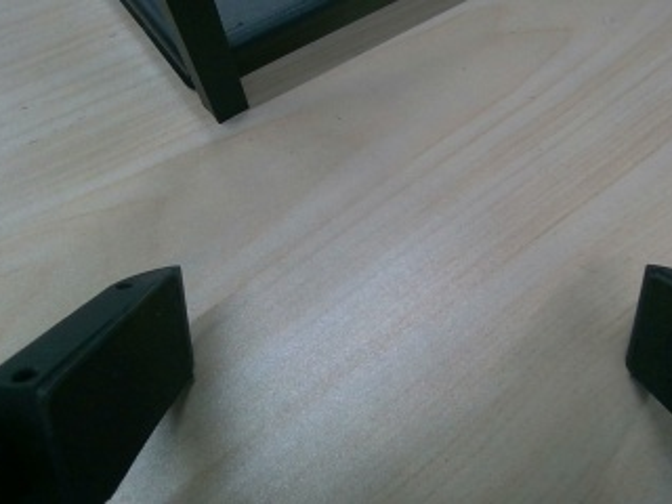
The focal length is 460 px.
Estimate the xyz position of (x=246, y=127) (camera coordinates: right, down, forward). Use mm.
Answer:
(-31, -44, 161)

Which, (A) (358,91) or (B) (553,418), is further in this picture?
(A) (358,91)

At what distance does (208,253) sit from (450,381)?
0.260 feet

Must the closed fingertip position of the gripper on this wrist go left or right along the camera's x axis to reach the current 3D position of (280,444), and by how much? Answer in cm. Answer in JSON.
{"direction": "left", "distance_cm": 3.0}

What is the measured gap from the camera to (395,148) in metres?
0.15

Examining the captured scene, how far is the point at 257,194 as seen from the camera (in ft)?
0.49

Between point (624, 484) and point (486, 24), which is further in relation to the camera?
point (486, 24)

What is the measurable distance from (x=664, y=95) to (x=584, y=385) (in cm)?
11.5

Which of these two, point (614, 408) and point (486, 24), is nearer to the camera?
point (614, 408)

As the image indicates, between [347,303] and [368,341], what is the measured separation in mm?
12

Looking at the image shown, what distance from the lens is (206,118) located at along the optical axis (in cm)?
16.5

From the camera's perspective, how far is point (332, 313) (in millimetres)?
129

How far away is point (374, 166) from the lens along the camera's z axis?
0.15 meters

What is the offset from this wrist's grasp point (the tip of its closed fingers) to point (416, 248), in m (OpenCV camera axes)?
(0.008, -0.009, 0.023)

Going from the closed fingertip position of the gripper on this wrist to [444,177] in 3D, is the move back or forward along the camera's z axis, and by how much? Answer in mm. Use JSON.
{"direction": "forward", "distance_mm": 34}

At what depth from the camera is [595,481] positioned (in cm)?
10.5

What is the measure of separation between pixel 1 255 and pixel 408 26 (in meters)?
0.16

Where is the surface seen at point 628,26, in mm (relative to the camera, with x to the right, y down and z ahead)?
(117, -90, 174)

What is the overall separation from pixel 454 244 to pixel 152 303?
8.8cm

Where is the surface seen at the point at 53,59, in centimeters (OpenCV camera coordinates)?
(-11.0, -7.5, 18.4)

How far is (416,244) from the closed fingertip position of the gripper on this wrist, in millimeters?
27

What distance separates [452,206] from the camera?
0.465 feet

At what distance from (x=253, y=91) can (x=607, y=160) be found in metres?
0.13

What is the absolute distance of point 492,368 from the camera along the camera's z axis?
0.12 meters

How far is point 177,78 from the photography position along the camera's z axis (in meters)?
0.17
